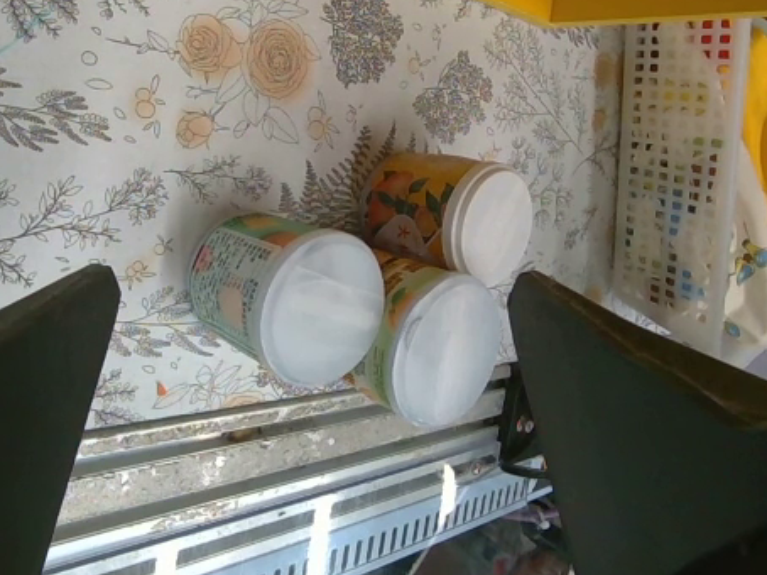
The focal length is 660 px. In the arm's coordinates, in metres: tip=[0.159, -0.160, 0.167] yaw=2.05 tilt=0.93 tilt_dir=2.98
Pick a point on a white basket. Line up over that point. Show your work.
White basket: pixel (683, 93)
Going straight down, the gripper lands at: (67, 189)
Gap right in the picture: about 0.436 m
Gap up in the picture: about 0.037 m
Picture right, in the arm's axes = (cos(yaw), sin(yaw)) = (cos(2.05), sin(2.05)) = (-0.461, 0.887)
Picture up, in the arm's axes = (-sin(yaw), cos(yaw)) = (-0.887, -0.461)
Move = gap right * picture right + gap up * picture up = 0.436 * (-0.461, 0.887) + 0.037 * (-0.887, -0.461) = (-0.234, 0.370) m
Target = tip + move = (0.159, -0.160) + (-0.234, 0.370) = (-0.075, 0.210) m
Distance to move = sqrt((-0.234)^2 + 0.370^2) = 0.438 m
Lined up before moving (within 0.02 m)? 0.438 >= 0.02, so no
